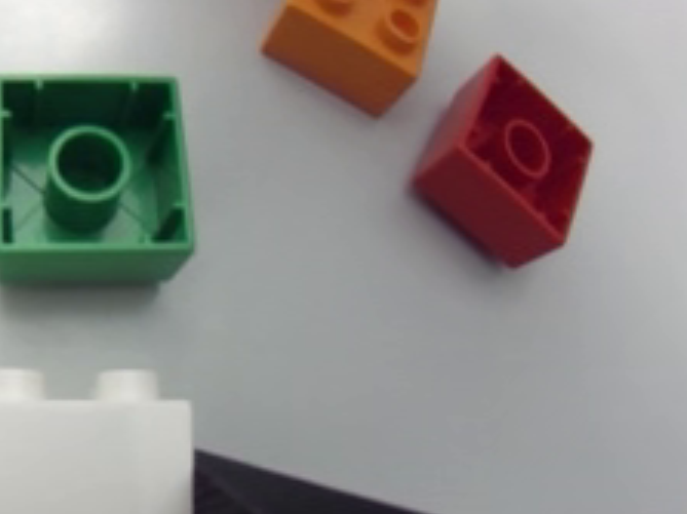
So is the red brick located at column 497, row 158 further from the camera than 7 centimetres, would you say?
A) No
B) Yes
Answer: B
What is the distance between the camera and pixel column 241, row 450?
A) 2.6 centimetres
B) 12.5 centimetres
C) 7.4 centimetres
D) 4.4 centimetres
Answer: B
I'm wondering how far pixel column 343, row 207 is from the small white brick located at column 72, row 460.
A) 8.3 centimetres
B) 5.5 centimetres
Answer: A
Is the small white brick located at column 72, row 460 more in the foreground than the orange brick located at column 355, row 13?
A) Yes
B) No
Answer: A
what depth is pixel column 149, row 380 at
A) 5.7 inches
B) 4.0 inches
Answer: B
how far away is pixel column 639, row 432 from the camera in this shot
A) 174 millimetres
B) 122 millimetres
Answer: A
